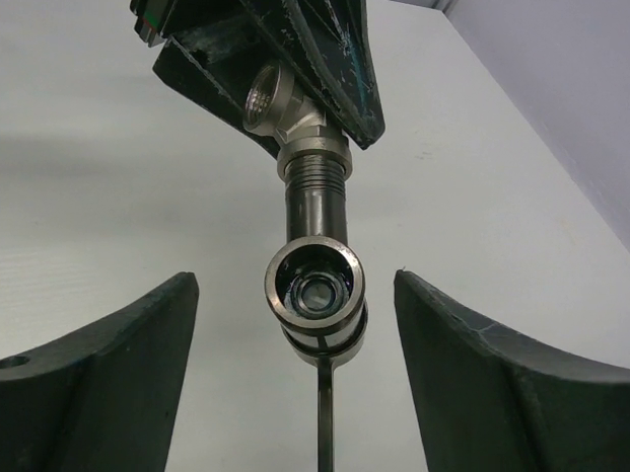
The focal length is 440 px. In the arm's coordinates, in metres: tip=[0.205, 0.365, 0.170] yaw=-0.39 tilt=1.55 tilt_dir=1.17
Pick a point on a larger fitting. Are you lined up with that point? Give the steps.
Larger fitting: pixel (315, 273)
Where the gripper would land if lowered straight down: (294, 279)
Gap right in the image ≈ -0.004 m
Gap up in the image ≈ -0.015 m
Image right, in the arm's axes = (cos(yaw), sin(yaw)) = (cos(-0.39), sin(-0.39)) = (0.925, -0.380)
Image up, in the arm's axes = (-sin(yaw), cos(yaw)) = (0.380, 0.925)
Move = gap right × image right + gap up × image up = -0.004 × (0.925, -0.380) + (-0.015) × (0.380, 0.925) = (-0.009, -0.012) m
Goal = tip + move = (0.205, 0.365) + (-0.009, -0.012) = (0.196, 0.353) m
Distance to move = √((-0.009)² + (-0.012)²) = 0.015 m
Lined up (within 0.02 m)? 0.015 < 0.02, so yes
